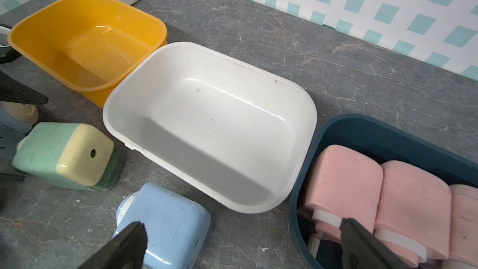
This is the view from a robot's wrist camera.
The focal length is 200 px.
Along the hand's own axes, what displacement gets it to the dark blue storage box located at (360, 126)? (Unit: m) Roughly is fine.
Right: 0.14 m; down: 0.02 m; forward: 0.15 m.
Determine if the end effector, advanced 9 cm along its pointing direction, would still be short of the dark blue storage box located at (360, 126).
Yes.
